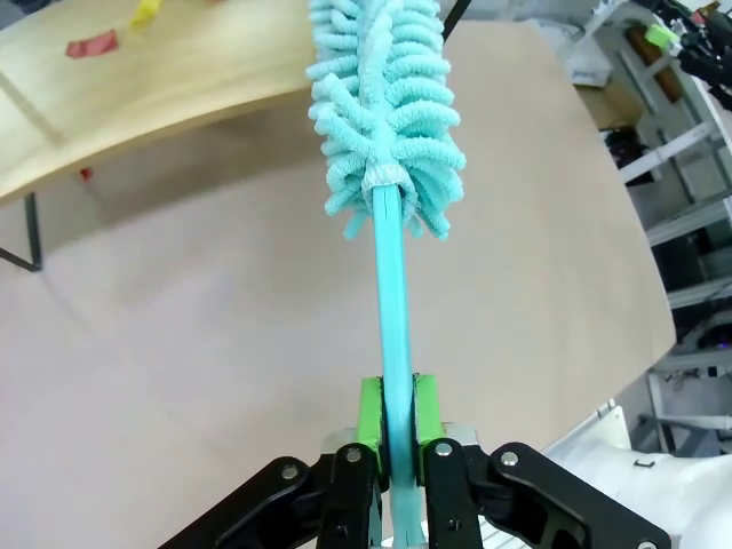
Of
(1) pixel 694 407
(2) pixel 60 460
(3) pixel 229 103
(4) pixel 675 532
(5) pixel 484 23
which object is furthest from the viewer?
(1) pixel 694 407

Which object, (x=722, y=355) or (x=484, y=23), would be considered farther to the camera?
(x=722, y=355)

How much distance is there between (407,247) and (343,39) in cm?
32.3

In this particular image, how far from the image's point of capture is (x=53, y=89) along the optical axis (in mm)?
232

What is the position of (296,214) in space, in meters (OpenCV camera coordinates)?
(-0.077, -0.071, 0.432)

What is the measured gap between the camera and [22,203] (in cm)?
35.0

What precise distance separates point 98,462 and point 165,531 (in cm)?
9.6

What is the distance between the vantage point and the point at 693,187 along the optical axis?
7.047 feet

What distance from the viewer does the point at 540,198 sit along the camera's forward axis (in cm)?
52.1

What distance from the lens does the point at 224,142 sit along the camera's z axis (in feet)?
1.402

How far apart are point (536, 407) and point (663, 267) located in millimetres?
1638

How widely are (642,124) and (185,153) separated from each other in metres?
2.700

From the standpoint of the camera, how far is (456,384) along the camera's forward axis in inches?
17.30

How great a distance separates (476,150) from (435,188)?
0.405 metres

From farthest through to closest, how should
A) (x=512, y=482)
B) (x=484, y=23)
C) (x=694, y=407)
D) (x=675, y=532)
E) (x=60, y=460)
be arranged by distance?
(x=694, y=407) > (x=484, y=23) > (x=675, y=532) > (x=60, y=460) > (x=512, y=482)

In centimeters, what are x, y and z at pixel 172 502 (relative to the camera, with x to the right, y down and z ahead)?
(-19.6, 22.0, 34.0)

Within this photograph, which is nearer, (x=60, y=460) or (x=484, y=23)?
(x=60, y=460)

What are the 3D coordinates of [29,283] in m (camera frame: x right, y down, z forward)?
(-0.366, 0.002, 0.339)

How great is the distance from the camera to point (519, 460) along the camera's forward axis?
93 millimetres

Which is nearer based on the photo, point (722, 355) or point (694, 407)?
point (722, 355)

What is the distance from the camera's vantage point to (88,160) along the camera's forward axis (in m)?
0.236

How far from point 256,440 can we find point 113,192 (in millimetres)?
302

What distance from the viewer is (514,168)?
0.519 metres
